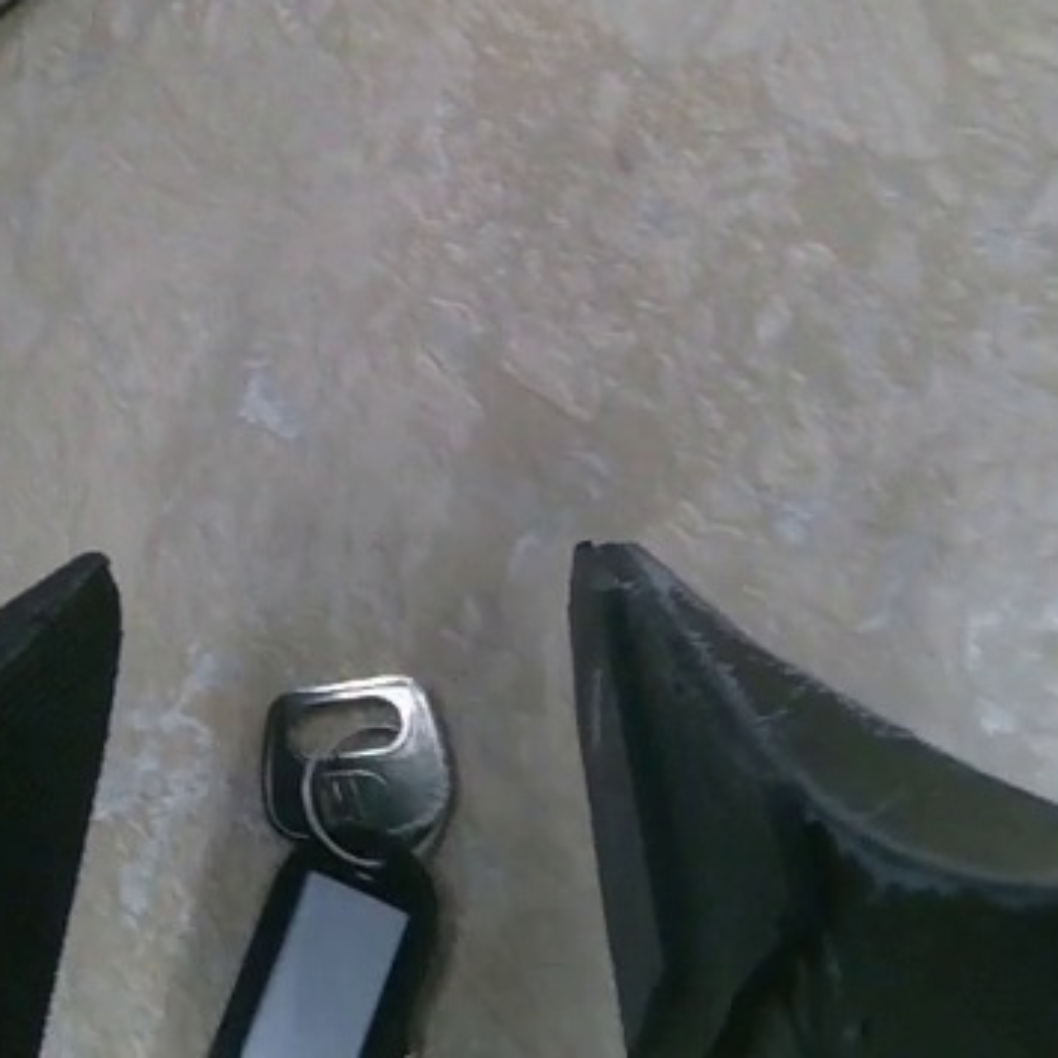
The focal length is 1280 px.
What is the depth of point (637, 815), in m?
0.109
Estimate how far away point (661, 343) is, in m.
0.184
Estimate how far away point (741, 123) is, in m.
0.195
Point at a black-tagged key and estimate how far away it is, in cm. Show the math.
Location: (343, 937)
Edge pixels: (252, 935), (426, 977)
Span in pixels = √((426 − 252)² + (977 − 935)²) = 179 px
Physical span ≈ 2.2 cm
Distance from the camera = focal length × physical span / span in pixels = 1280 × 2.2 / 179 = 15.7 cm
